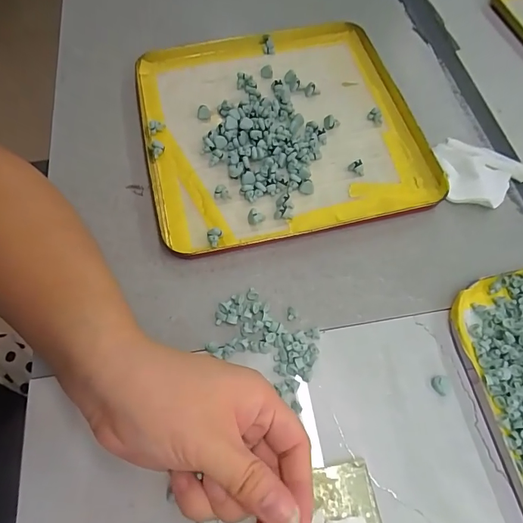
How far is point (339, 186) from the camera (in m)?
0.37
